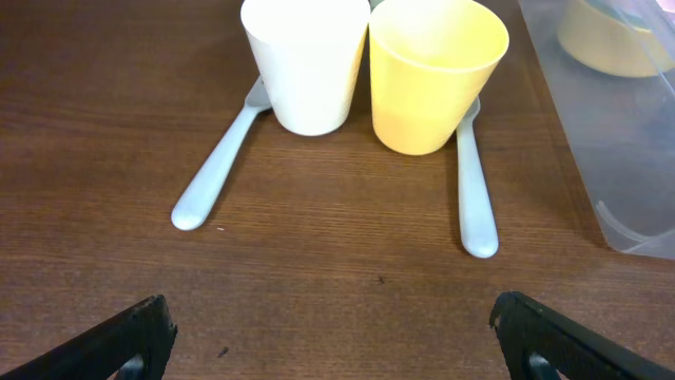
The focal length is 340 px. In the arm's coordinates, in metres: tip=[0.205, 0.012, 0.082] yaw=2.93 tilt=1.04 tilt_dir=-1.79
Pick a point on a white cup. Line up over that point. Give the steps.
White cup: pixel (301, 61)
Spot straight below the gripper: (334, 360)
Gap right in the picture: about -0.021 m
Gap up in the picture: about 0.140 m
Picture right, in the arm's axes = (cos(yaw), sin(yaw)) = (cos(2.93), sin(2.93)) = (-0.978, 0.210)
Picture up, in the arm's axes = (-sin(yaw), cos(yaw)) = (-0.210, -0.978)
Move = gap right * picture right + gap up * picture up = -0.021 * (-0.978, 0.210) + 0.140 * (-0.210, -0.978) = (-0.009, -0.141) m
Target = tip + move = (0.205, 0.012) + (-0.009, -0.141) = (0.196, -0.129) m
Length of the move = sqrt((-0.009)^2 + (-0.141)^2) = 0.141 m
Lined up already (within 0.02 m)? 0.141 >= 0.02, so no
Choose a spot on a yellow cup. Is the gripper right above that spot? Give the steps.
Yellow cup: pixel (439, 38)
Spot straight below the gripper: (334, 360)
Gap right in the picture: about 0.066 m
Gap up in the picture: about 0.183 m
Picture right, in the arm's axes = (cos(yaw), sin(yaw)) = (cos(2.93), sin(2.93)) = (-0.978, 0.210)
Picture up, in the arm's axes = (-sin(yaw), cos(yaw)) = (-0.210, -0.978)
Move = gap right * picture right + gap up * picture up = 0.066 * (-0.978, 0.210) + 0.183 * (-0.210, -0.978) = (-0.103, -0.165) m
Target = tip + move = (0.205, 0.012) + (-0.103, -0.165) = (0.102, -0.153) m
Length of the move = sqrt((-0.103)^2 + (-0.165)^2) = 0.195 m
Lined up (within 0.02 m)? 0.195 >= 0.02, so no
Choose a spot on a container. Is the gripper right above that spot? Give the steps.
Container: pixel (603, 40)
Spot straight below the gripper: (334, 360)
Gap right in the picture: about 0.211 m
Gap up in the picture: about 0.224 m
Picture right, in the arm's axes = (cos(yaw), sin(yaw)) = (cos(2.93), sin(2.93)) = (-0.978, 0.210)
Picture up, in the arm's axes = (-sin(yaw), cos(yaw)) = (-0.210, -0.978)
Move = gap right * picture right + gap up * picture up = 0.211 * (-0.978, 0.210) + 0.224 * (-0.210, -0.978) = (-0.253, -0.175) m
Target = tip + move = (0.205, 0.012) + (-0.253, -0.175) = (-0.048, -0.163) m
Length of the move = sqrt((-0.253)^2 + (-0.175)^2) = 0.308 m
Lined up (within 0.02 m)? 0.308 >= 0.02, so no
